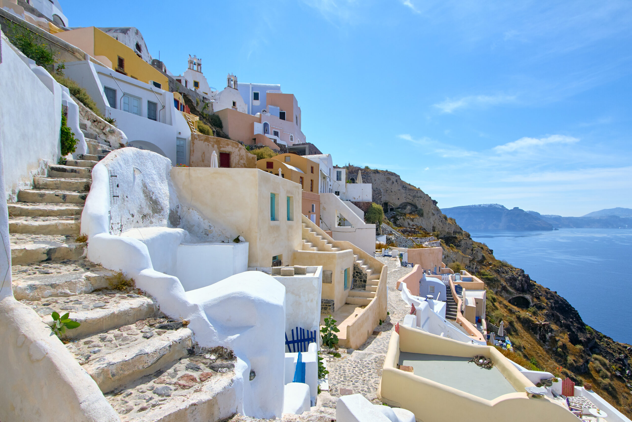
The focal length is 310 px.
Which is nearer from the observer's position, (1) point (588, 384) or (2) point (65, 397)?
(2) point (65, 397)

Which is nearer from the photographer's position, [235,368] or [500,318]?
[235,368]

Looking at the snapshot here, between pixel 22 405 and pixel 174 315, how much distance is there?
4.29 ft

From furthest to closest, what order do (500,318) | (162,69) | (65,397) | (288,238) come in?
(162,69) → (500,318) → (288,238) → (65,397)

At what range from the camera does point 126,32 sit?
1184 inches

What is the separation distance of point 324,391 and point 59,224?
599 centimetres

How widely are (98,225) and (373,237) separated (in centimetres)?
2106

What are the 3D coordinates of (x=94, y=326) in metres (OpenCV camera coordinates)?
(-2.02, 1.05, 2.86)

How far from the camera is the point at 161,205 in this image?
7.86m

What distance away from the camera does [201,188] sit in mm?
9164

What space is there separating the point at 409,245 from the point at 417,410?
2682 cm

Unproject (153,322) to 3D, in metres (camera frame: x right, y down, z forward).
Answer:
(-1.65, 1.14, 3.20)

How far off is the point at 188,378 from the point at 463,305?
967 inches

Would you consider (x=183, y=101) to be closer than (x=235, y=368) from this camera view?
No

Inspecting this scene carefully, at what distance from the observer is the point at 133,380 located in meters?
2.53

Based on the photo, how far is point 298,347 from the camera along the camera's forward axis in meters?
8.38

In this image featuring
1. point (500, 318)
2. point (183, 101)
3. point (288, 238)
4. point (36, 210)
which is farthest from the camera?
point (500, 318)

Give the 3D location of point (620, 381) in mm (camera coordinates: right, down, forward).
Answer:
(30490, 17094, 31516)

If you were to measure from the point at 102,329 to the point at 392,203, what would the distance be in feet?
165

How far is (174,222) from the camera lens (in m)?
8.38

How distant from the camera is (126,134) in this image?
12.9 meters

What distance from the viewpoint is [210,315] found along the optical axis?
335 centimetres

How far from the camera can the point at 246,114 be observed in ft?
111
